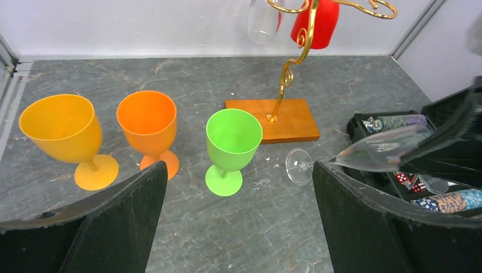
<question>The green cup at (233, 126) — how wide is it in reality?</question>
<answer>The span of the green cup at (233, 126) from edge to edge is 7.1 centimeters.</answer>
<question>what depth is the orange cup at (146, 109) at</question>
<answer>Seen from the camera, the orange cup at (146, 109) lies at a depth of 39.6 centimeters.</answer>
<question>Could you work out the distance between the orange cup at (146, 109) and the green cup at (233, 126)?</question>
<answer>From the orange cup at (146, 109) to the green cup at (233, 126) it is 14.3 centimeters.</answer>
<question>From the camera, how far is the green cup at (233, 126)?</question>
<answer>Along the camera's viewing axis, the green cup at (233, 126) is 40.6 centimeters out.</answer>
